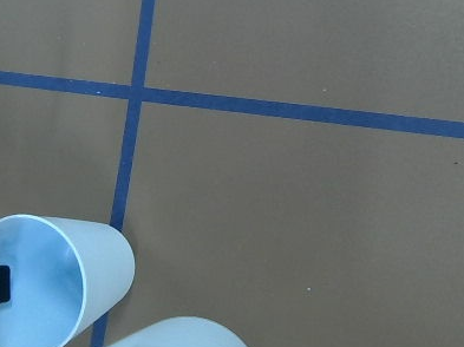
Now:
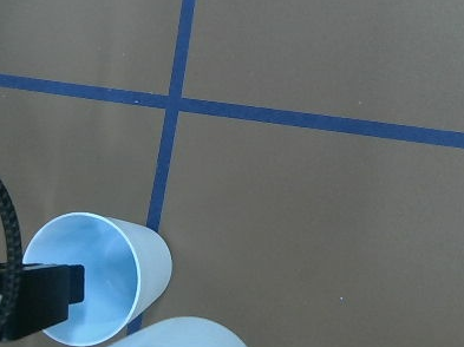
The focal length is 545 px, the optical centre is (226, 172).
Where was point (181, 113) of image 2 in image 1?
[144, 104]
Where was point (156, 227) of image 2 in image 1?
[120, 225]
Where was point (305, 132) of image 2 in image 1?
[270, 121]
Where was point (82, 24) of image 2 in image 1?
[41, 13]
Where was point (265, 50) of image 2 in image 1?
[228, 37]
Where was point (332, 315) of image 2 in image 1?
[300, 307]
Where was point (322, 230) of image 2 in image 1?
[289, 221]
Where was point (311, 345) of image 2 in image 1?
[279, 338]
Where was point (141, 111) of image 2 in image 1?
[102, 102]
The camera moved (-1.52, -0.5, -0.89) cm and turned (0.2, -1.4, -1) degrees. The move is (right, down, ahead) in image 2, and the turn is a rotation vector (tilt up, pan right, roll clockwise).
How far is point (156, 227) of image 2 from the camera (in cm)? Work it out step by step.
Same point in image 1: (120, 225)
Lens distortion: small
With the camera's turn undone = (120, 225) rotated by (-0.2, 1.4, 1) degrees = (133, 225)
Disparity in x = 133 - 156 = -23 px
Pixels from centre = 133 - 226 = -93 px
Depth = (focal length * move right - pixels from centre * move ahead) / disparity = (545 * (-1.52) - (-93) * (-0.89)) / (-23) = (-828.4 - 82.77) / (-23) = -911.17 / (-23) = 39.6 cm
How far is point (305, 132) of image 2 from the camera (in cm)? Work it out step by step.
Same point in image 1: (270, 121)
Lens distortion: small
With the camera's turn undone = (270, 121) rotated by (-0.2, 1.4, 1) degrees = (284, 124)
Disparity in x = 284 - 305 = -21 px
Pixels from centre = 284 - 226 = 58 px
Depth = (focal length * move right - pixels from centre * move ahead) / disparity = (545 * (-1.52) - 58 * (-0.89)) / (-21) = (-828.4 - (-51.62)) / (-21) = -776.78 / (-21) = 37.0 cm
